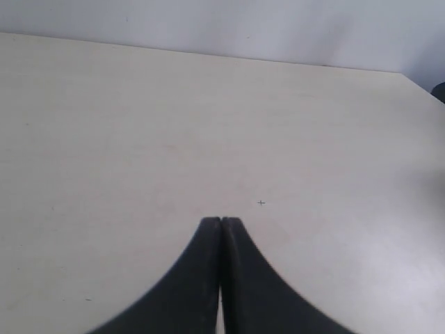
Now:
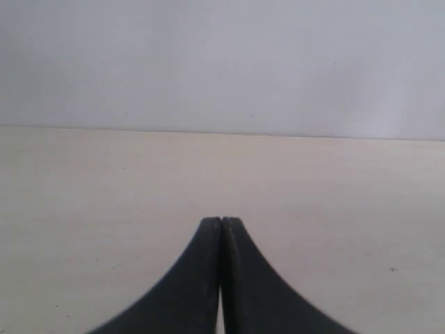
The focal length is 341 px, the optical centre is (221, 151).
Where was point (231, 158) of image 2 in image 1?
[95, 73]
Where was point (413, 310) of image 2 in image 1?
[274, 242]
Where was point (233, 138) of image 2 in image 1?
[101, 47]
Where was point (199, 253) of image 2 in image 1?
on the gripper
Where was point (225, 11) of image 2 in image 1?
out of view
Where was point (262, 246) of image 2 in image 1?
[122, 185]
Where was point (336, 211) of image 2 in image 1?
[212, 140]
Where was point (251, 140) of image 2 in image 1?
[123, 52]
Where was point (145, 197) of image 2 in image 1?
out of view
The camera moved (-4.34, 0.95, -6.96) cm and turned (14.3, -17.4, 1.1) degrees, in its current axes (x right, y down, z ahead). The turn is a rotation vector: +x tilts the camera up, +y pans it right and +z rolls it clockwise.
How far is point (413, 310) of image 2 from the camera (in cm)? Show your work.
In image 1: (274, 242)
Lens distortion: small
Without the rotation = (274, 242) rotated by (-14.3, 17.4, -1.1) degrees = (406, 357)
Disparity in y = 357 - 310 = 47 px
Pixels from centre = 357 - 151 = 206 px
Depth = (focal length · move down - pixels from centre · move ahead) / disparity = (341 · 0.95 - 206 · (-6.96)) / 47 = (323.95 - (-1433.76)) / 47 = 1757.71 / 47 = 37.4 cm
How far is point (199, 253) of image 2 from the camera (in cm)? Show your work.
In image 1: it moves with the camera, so can't triangulate
Estimated depth ≈ 9.0 cm
